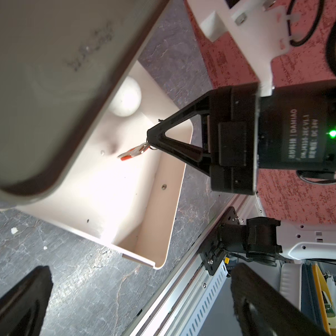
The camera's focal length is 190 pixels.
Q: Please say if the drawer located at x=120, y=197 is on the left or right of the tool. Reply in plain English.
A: Should be left.
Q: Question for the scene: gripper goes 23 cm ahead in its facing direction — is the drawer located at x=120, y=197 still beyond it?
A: No
